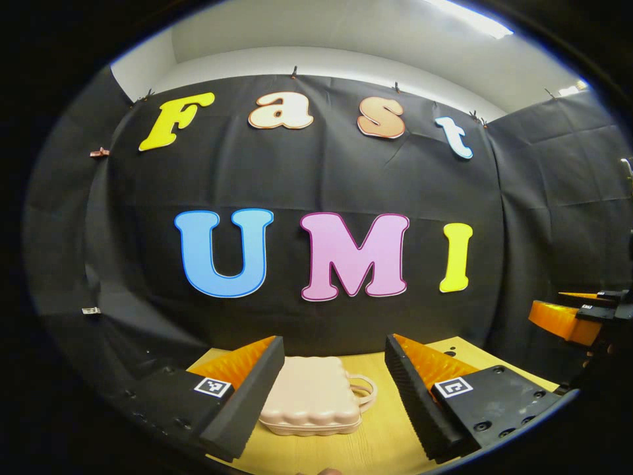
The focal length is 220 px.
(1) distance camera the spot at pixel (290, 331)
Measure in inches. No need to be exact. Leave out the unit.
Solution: 27
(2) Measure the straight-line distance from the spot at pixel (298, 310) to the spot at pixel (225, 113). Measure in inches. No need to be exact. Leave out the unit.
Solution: 34
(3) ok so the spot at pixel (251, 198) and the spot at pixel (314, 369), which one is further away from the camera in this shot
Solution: spot at pixel (251, 198)
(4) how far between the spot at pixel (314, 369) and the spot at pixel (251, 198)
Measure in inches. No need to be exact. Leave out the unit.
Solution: 23
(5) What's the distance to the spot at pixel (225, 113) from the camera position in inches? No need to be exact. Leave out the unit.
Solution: 25
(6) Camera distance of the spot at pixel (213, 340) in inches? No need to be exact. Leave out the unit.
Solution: 27
